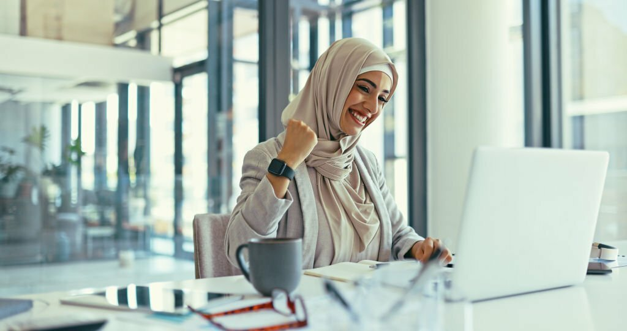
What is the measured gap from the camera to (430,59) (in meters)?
3.08

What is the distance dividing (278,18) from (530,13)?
5.41 feet

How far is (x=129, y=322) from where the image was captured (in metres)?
0.73

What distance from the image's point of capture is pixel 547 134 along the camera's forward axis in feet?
10.6

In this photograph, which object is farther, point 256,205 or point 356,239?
point 356,239

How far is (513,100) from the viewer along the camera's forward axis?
320 centimetres

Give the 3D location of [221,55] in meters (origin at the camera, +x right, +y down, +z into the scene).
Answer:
(-0.41, -0.49, 2.45)

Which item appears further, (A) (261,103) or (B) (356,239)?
(A) (261,103)

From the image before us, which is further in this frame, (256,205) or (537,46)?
(537,46)

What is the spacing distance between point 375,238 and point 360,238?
0.20 ft

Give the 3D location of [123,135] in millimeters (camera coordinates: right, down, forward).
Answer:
(-789, -123, 2287)

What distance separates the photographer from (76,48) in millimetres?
2172

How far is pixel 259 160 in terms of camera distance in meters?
1.49

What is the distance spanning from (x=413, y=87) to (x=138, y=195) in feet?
5.16

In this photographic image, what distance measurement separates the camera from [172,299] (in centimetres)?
86

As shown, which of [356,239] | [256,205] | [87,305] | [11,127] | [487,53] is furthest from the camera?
[487,53]

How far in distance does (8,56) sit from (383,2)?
6.12 ft

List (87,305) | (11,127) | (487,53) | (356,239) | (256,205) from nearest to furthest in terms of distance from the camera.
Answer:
(87,305), (256,205), (356,239), (11,127), (487,53)

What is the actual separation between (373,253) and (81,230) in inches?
51.1

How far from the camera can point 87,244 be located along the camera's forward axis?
7.39 ft

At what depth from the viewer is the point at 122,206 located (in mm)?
2328

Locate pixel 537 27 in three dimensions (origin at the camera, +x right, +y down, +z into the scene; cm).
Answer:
(131, -81, 324)

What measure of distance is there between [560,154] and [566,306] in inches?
9.7
